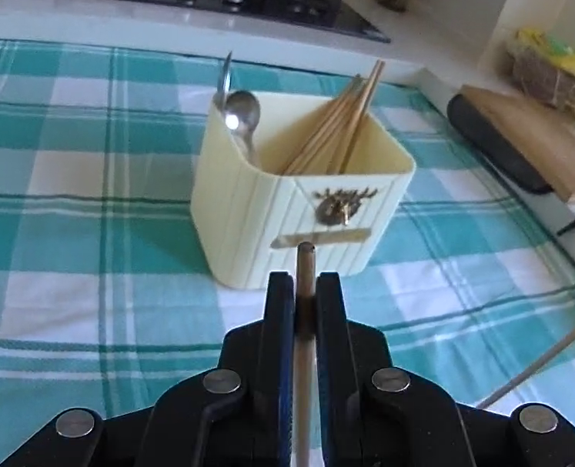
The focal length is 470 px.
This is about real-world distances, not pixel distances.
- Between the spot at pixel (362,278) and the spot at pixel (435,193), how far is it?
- 22.3 centimeters
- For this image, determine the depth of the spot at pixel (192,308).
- 38.0 centimeters
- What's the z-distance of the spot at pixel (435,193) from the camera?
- 61.8 centimeters
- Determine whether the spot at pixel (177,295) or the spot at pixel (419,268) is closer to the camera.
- The spot at pixel (177,295)
